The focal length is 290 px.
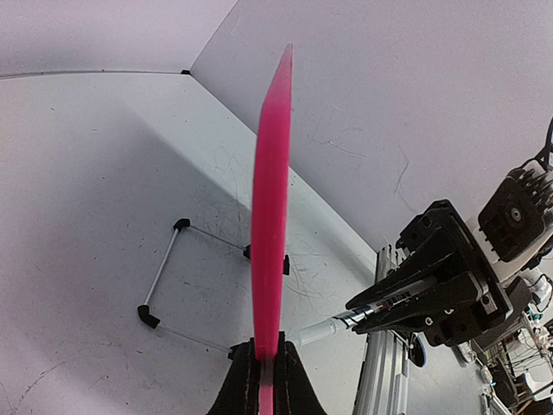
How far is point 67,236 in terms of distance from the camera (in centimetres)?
25.2

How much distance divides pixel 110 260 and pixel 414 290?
27.7cm

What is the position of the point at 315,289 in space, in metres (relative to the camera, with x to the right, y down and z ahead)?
(0.077, 0.143, 0.464)

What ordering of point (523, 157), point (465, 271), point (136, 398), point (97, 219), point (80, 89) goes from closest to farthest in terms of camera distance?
point (465, 271) < point (136, 398) < point (97, 219) < point (80, 89) < point (523, 157)

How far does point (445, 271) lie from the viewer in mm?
172

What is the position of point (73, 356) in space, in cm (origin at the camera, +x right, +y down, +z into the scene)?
(-16.2, 12.8, 18.2)

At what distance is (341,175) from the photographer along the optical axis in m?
0.73

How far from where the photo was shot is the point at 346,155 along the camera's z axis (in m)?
0.71

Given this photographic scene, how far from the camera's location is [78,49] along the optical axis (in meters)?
0.43

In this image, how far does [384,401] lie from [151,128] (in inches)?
23.00

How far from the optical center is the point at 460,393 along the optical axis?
501 millimetres

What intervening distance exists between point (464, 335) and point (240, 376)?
0.19 metres

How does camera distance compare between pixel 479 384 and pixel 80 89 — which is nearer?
pixel 80 89

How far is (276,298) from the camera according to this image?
0.229ft

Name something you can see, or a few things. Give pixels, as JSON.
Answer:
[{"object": "thin wire stand", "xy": [162, 265]}]

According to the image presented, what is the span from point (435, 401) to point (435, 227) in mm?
492

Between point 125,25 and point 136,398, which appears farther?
point 125,25

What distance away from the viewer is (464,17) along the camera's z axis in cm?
49.6
